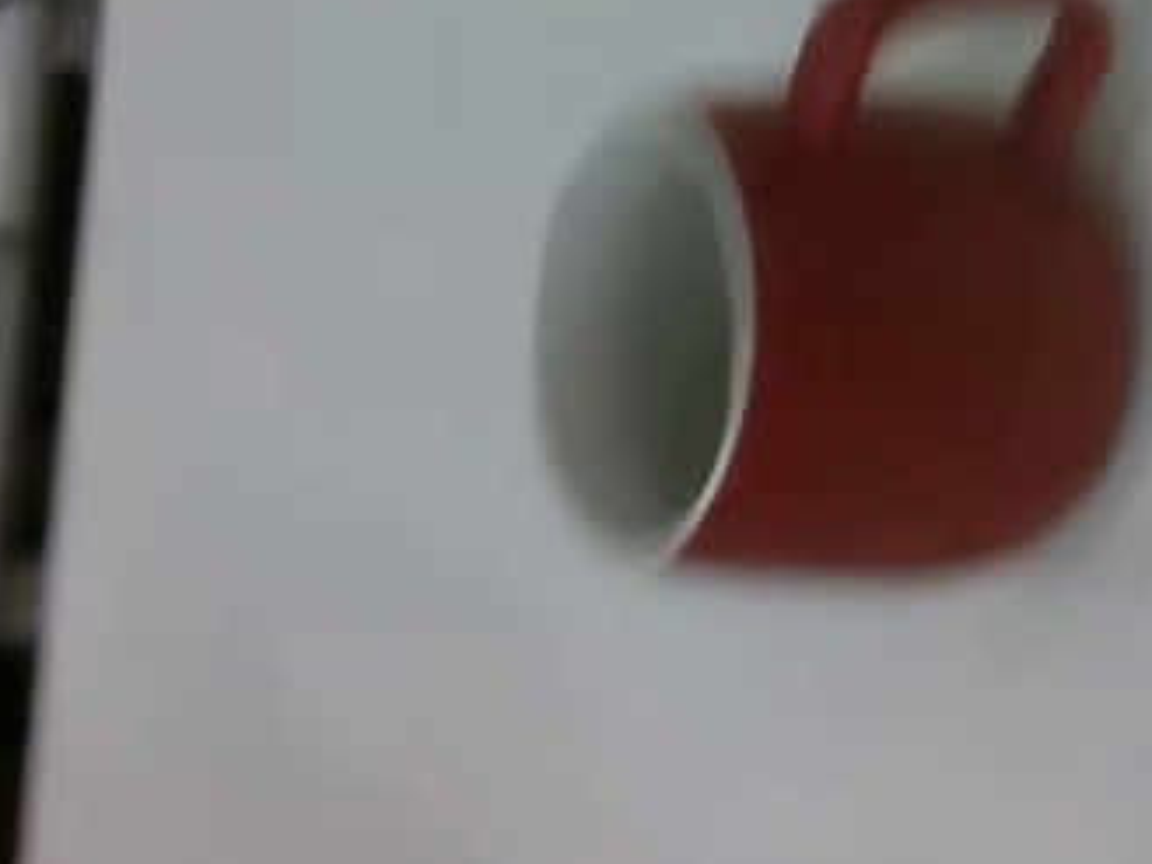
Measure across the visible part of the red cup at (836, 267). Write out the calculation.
Physical size ~ 10.7 cm
Edge pixels: (544, 267), (1125, 267)
Size in the image = 1125 - 544 = 581 px
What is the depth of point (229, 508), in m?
0.752
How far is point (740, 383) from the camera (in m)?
0.339
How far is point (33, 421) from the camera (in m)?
1.305
